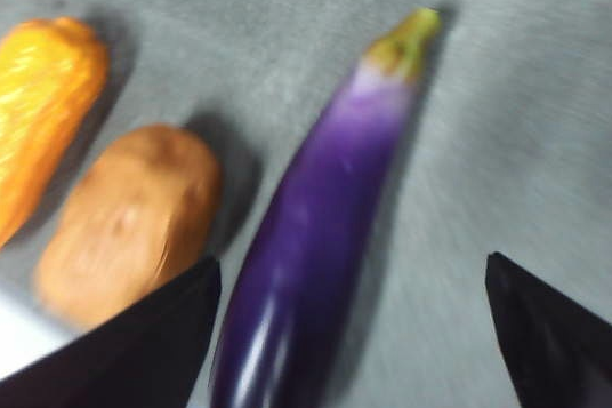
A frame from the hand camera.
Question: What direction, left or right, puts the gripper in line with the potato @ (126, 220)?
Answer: Left

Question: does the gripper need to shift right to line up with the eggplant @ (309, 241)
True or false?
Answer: False

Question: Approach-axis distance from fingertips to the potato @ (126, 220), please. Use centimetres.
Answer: 8 cm

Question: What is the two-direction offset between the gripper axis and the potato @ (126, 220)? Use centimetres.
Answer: Left by 9 cm, down by 3 cm

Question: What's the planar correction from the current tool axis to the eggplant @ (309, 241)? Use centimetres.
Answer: Left by 2 cm, down by 3 cm

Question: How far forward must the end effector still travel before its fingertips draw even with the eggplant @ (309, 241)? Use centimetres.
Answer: 7 cm

